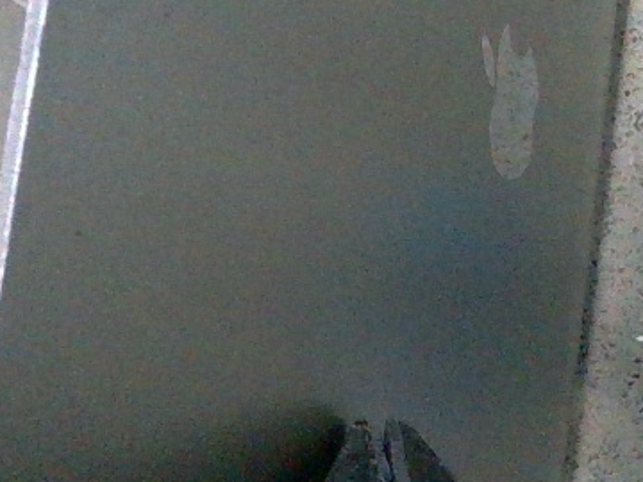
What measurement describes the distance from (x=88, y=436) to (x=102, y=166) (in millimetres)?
27

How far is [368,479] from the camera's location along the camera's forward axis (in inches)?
3.18

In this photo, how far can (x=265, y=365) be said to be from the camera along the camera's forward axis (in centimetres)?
9.0

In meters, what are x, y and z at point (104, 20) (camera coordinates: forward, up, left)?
(0.071, 0.022, 0.021)

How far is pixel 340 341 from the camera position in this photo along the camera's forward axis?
3.99 inches

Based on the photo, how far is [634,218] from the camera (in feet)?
0.833

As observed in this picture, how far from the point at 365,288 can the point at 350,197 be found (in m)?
0.014

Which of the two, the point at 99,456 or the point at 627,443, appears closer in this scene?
the point at 99,456

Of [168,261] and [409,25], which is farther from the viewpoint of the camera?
[409,25]

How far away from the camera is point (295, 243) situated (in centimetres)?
9.3

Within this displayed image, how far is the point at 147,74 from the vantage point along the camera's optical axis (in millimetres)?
75

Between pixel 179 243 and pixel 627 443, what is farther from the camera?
pixel 627 443

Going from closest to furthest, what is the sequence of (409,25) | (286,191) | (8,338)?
(8,338)
(286,191)
(409,25)

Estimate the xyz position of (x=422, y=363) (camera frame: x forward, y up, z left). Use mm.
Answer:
(123, -21, -17)

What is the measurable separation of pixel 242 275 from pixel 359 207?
0.081 ft

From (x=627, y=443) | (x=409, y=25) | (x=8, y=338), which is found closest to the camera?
(x=8, y=338)

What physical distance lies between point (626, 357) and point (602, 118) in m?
0.084

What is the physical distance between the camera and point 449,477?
3.26 inches

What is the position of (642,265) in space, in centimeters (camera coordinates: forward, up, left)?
(25.3, -0.9, -11.3)

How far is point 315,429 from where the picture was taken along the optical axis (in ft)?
0.321

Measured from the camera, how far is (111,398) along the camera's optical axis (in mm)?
72

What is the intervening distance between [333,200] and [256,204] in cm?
1.5

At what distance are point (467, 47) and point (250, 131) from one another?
0.202 feet
